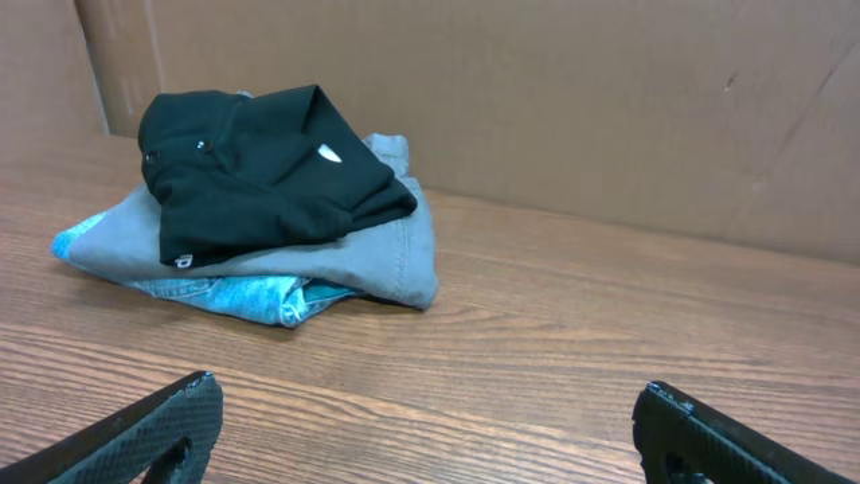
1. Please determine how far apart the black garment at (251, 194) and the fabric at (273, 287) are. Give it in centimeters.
7.4
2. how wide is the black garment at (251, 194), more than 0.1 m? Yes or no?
Yes.
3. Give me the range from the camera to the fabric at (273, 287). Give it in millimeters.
323
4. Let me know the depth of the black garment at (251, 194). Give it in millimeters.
334
